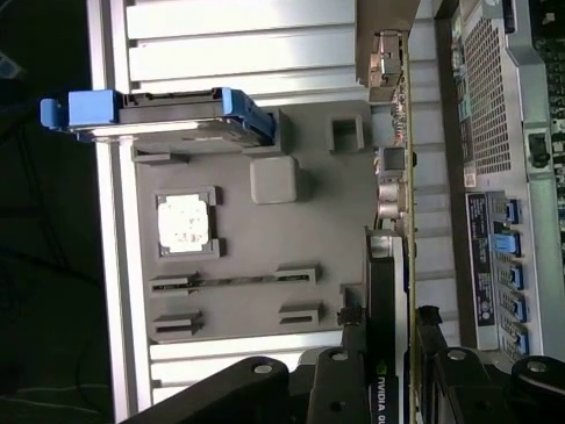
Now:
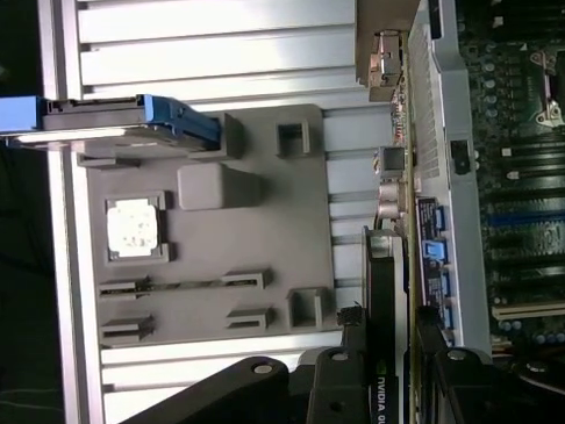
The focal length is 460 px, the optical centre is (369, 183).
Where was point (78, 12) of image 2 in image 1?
[126, 8]
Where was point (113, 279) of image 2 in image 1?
[163, 274]
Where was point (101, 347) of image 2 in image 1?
[150, 343]
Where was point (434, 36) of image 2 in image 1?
[507, 31]
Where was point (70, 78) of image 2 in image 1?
[118, 74]
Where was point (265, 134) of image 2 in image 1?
[317, 129]
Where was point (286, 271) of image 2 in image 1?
[336, 267]
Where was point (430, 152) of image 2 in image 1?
[495, 147]
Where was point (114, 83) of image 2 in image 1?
[158, 79]
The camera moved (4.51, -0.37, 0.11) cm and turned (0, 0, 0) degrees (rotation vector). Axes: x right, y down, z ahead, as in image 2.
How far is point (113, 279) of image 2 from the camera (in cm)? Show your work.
In image 1: (163, 274)
Lens distortion: small
With the camera's turn undone = (163, 274) rotated by (0, 0, 0) degrees = (163, 274)
Parallax in x = 163 − 113 = 50 px
Pixels from centre = 163 − 369 = -206 px
Depth = (focal length × move right − pixels from centre × move ahead) / parallax = (460 × 4.51 − (-206) × 0.11) / 50 = (2074.6 − (-22.66)) / 50 = 2097.26 / 50 = 41.9 cm
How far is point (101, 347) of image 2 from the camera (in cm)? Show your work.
In image 1: (150, 343)
Lens distortion: small
With the camera's turn undone = (150, 343) rotated by (0, 0, 0) degrees = (150, 343)
Parallax in x = 150 − 101 = 49 px
Pixels from centre = 150 − 369 = -219 px
Depth = (focal length × move right − pixels from centre × move ahead) / parallax = (460 × 4.51 − (-219) × 0.11) / 49 = (2074.6 − (-24.09)) / 49 = 2098.69 / 49 = 42.8 cm
